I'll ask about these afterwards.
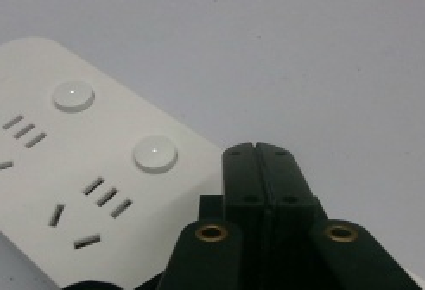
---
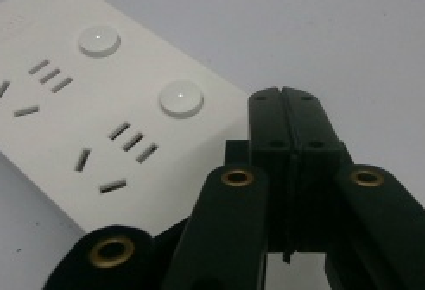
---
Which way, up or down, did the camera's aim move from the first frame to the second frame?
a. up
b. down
b. down
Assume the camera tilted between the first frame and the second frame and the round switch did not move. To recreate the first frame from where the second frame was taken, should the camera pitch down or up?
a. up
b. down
a. up
